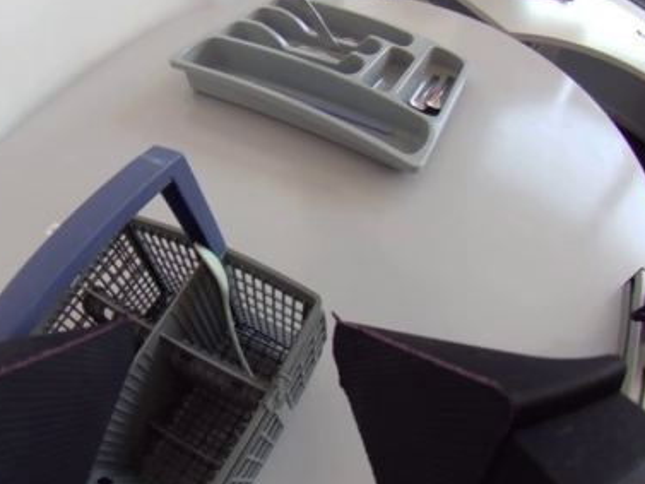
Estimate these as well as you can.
Which is closer: the surface at (457, 118), the surface at (349, 199)?
The surface at (349, 199).

whether the surface at (274, 226) is farther from the viewer than the surface at (64, 310)
Yes.

In this picture, how far from the camera is the surface at (231, 177)? In inches, please.
About 16.4 in.

closer to camera: the surface at (476, 38) or the surface at (38, 209)?
The surface at (38, 209).

